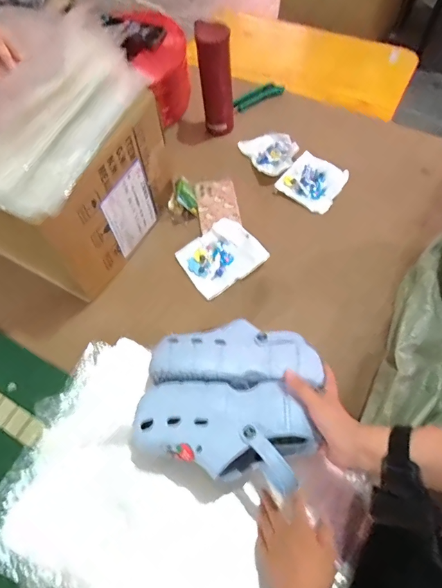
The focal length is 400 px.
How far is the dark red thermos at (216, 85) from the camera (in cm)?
82.8
